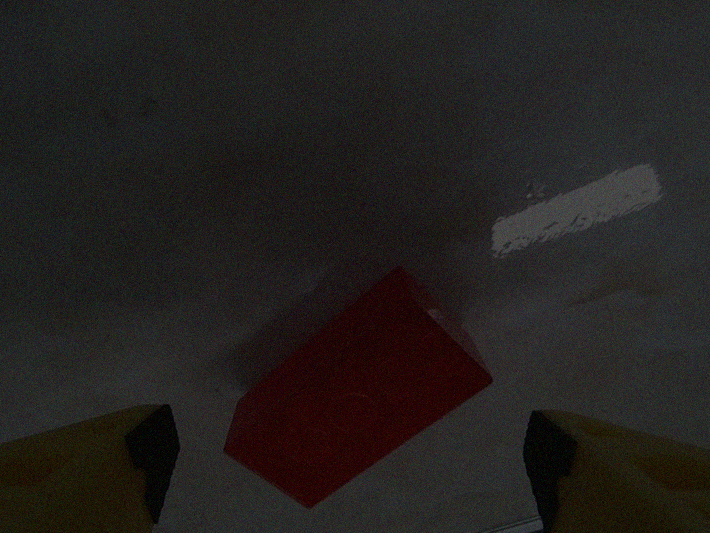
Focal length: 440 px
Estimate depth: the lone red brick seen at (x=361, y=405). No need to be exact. 11 cm
